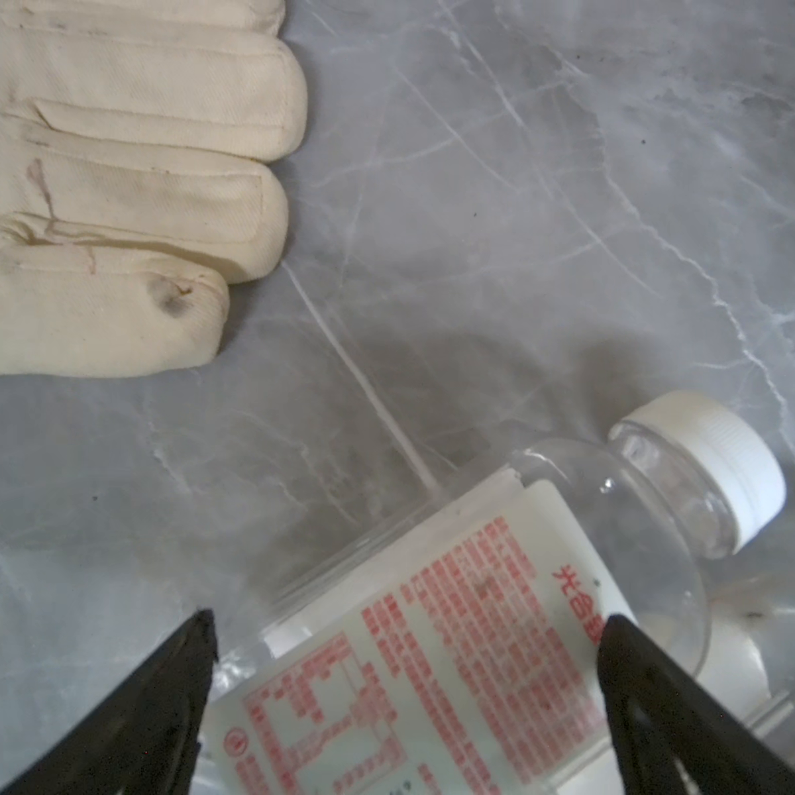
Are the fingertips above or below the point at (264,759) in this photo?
above

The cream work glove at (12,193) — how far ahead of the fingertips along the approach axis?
~8.6 cm

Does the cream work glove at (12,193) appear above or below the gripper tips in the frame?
above

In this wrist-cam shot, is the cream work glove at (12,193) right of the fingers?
no

